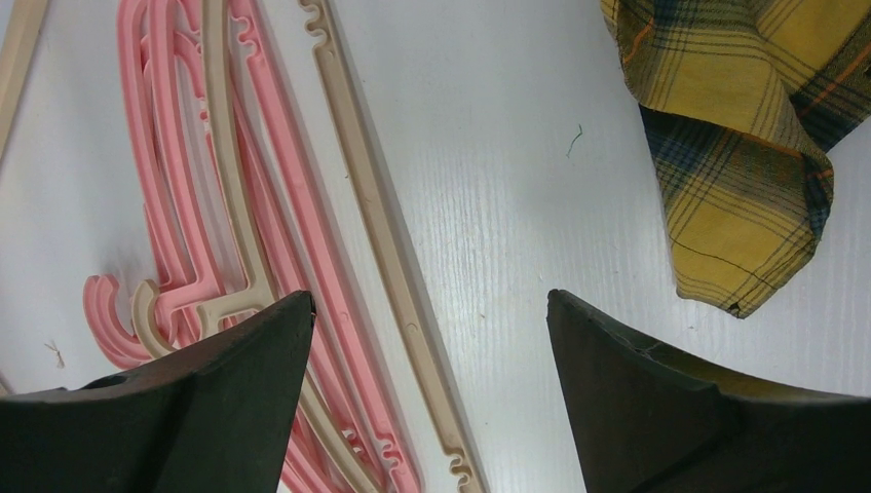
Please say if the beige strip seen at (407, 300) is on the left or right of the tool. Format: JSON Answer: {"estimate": "left"}
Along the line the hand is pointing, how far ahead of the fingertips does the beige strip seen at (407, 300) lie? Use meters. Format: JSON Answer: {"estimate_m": 0.071}
